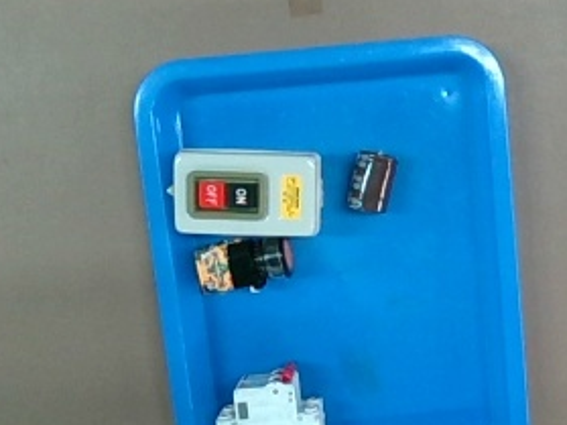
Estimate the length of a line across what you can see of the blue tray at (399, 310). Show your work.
Physical span ≈ 26.3 cm
Opposite edges: (156, 286), (515, 255)
Span in pixels = √((515 − 156)² + (286 − 255)²) = 360 px
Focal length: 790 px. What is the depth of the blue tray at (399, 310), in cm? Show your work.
Distance from the camera = focal length × physical span ÷ span in pixels = 790 × 26.3 ÷ 360 = 57.7 cm
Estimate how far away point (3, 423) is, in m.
0.614
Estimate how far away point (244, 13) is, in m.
0.574
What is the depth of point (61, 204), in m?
0.590
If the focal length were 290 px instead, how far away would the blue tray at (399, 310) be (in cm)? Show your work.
Distance from the camera = focal length × physical span ÷ span in pixels = 290 × 26.3 ÷ 360 = 21.2 cm
